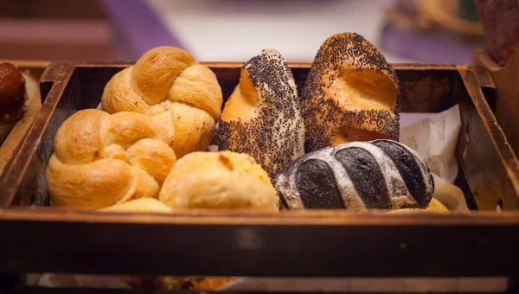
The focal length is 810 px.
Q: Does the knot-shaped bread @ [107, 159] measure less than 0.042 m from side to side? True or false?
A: false
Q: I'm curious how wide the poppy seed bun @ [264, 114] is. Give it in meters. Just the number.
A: 0.064
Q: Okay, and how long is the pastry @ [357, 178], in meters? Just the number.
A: 0.119
